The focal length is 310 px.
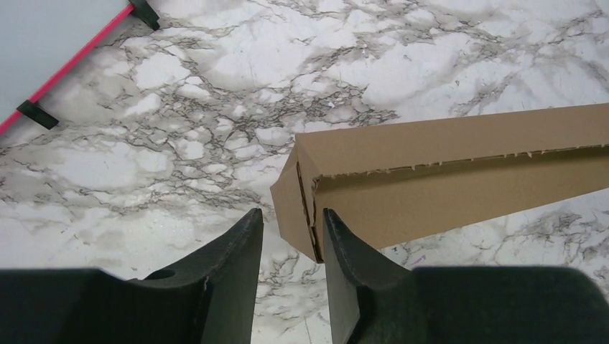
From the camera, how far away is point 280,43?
0.382 meters

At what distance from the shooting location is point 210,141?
1.159ft

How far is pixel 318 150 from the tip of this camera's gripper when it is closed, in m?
0.040

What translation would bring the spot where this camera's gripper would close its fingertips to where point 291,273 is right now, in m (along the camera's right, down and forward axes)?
(-0.010, 0.093, 0.206)

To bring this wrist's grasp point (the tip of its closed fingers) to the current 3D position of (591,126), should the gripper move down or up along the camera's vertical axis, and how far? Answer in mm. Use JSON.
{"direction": "up", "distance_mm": 53}

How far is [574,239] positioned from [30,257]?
668 millimetres

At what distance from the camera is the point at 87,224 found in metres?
0.320

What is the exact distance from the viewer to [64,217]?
0.317 m

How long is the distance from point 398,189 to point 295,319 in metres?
0.223

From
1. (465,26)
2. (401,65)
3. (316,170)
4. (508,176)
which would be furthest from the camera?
(465,26)

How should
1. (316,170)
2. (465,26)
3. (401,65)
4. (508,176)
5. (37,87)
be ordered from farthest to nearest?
(465,26), (401,65), (37,87), (508,176), (316,170)

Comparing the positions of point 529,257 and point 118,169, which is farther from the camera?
point 529,257

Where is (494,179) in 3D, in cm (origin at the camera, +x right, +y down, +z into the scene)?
(13.5, 0.3, 22.3)

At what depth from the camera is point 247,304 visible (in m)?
0.102

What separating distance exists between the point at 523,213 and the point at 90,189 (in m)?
0.536

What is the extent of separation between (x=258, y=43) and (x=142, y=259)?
279 mm

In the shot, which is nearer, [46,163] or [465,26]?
[46,163]

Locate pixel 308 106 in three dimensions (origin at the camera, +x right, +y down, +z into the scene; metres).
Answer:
(0.001, -0.085, 0.380)

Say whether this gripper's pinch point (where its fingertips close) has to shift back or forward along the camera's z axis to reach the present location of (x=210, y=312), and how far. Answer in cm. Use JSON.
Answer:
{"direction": "back", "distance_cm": 8.8}

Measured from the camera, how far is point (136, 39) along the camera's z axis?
1.146 feet

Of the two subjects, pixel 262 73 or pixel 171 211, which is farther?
pixel 262 73

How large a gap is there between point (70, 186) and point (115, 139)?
0.216 ft

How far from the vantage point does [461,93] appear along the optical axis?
42.5 cm

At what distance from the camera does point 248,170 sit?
0.358m

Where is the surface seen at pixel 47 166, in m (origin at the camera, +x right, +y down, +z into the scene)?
(-0.270, -0.009, 0.318)

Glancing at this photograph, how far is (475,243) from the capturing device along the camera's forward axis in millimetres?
405

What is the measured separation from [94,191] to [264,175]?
0.179 m
